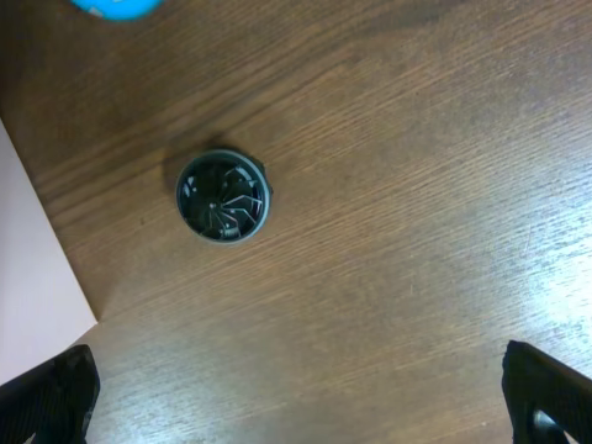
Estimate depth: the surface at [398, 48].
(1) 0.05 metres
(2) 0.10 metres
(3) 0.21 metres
3
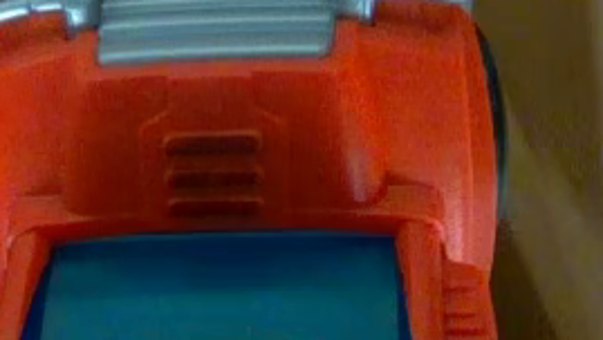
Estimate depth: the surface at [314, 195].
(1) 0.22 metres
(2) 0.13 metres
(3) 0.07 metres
3
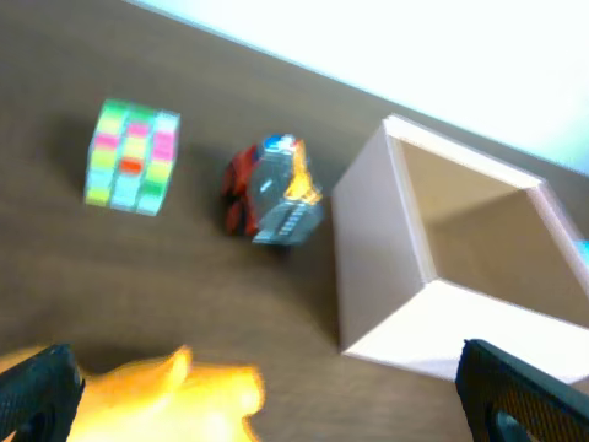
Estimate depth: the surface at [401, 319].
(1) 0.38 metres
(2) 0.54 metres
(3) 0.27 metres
3
